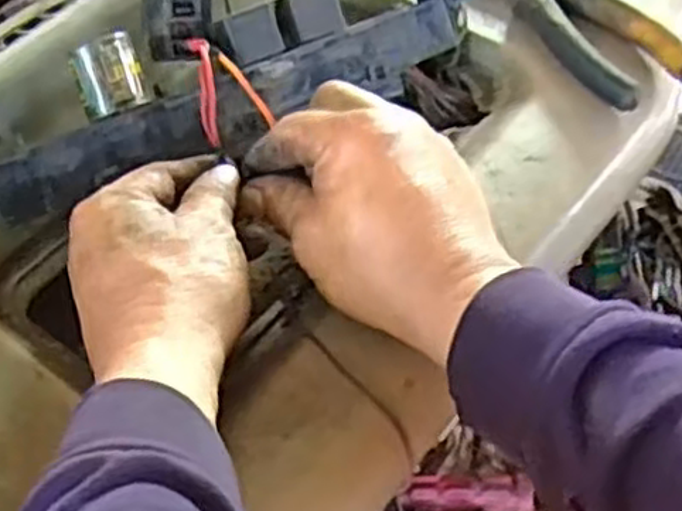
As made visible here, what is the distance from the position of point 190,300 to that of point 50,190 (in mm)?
114

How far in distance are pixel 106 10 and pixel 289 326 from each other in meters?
0.200

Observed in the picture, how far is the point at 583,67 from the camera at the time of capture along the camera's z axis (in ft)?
1.698

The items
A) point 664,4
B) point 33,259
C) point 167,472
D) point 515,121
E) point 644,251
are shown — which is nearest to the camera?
point 167,472

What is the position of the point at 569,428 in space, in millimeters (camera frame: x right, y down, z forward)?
(77, 58, 329)

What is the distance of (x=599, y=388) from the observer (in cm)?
33.5

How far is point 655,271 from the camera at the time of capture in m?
1.167

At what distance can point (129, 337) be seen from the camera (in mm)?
360

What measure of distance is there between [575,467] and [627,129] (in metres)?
0.240

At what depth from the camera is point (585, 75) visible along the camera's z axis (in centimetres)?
51.8

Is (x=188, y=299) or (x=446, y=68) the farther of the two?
(x=446, y=68)

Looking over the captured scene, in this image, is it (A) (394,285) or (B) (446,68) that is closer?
(A) (394,285)

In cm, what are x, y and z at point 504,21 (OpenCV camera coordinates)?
(9.2, -13.2, 55.0)

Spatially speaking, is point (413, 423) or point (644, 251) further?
point (644, 251)

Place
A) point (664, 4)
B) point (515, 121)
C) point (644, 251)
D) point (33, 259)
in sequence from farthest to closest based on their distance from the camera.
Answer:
1. point (644, 251)
2. point (664, 4)
3. point (515, 121)
4. point (33, 259)

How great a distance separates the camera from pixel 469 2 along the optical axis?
556 mm

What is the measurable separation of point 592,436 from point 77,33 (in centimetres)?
32.9

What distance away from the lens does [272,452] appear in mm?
392

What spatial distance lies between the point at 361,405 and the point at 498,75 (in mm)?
227

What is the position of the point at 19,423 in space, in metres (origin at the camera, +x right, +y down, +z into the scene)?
(-0.134, 0.070, 0.392)

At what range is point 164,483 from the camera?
29.3 centimetres

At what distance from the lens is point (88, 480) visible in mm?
288

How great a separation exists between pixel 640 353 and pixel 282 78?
0.237 m
